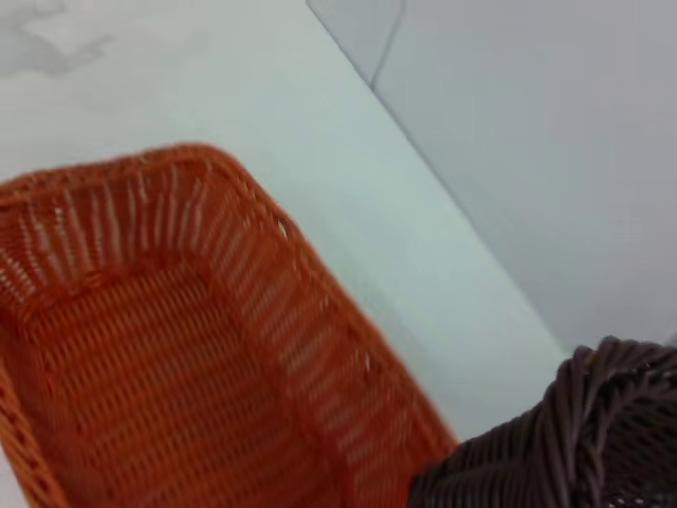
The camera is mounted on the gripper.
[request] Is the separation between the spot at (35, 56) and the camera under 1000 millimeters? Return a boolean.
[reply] true
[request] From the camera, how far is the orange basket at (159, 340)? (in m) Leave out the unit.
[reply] 0.447
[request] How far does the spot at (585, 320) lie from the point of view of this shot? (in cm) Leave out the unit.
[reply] 55.7
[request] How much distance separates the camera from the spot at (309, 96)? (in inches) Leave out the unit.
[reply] 27.3
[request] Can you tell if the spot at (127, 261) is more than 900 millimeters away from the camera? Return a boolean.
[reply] false
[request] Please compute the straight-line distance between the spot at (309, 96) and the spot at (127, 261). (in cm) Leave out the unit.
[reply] 31.1
